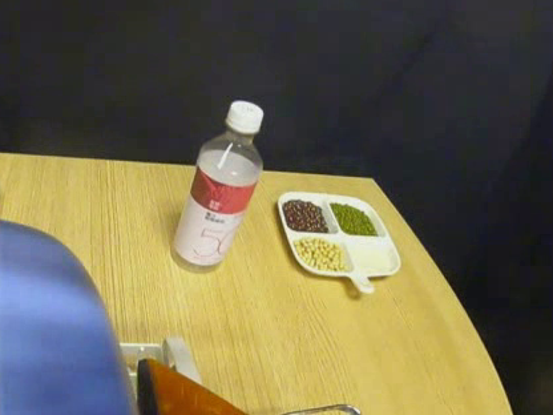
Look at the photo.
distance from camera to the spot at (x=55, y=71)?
0.513 m
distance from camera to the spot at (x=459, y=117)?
0.786 m
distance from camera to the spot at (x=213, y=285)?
0.422 m
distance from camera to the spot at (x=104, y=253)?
0.405 m
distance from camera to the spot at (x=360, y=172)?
0.815 m
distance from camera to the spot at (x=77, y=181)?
0.477 m
